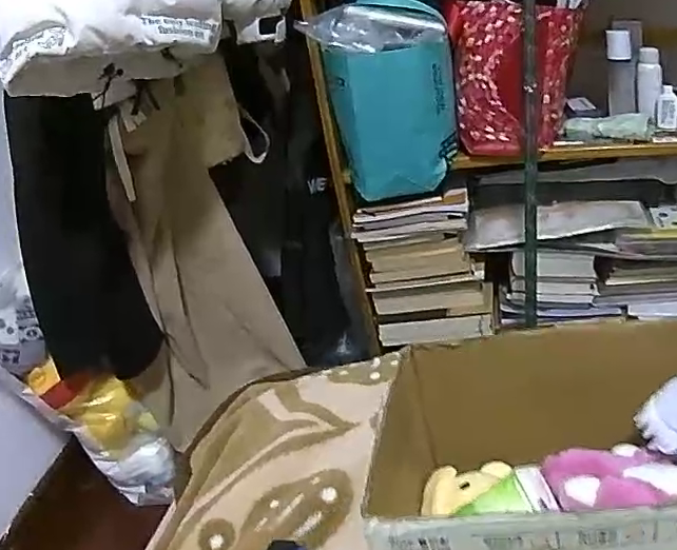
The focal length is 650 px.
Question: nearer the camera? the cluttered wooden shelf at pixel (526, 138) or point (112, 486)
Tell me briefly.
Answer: The cluttered wooden shelf at pixel (526, 138) is closer to the camera.

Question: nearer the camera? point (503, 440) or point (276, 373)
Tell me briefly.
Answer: Point (503, 440) is closer to the camera.

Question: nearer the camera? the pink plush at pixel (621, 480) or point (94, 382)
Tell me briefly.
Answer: The pink plush at pixel (621, 480) is closer to the camera.

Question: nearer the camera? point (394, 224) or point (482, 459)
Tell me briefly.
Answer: Point (482, 459) is closer to the camera.

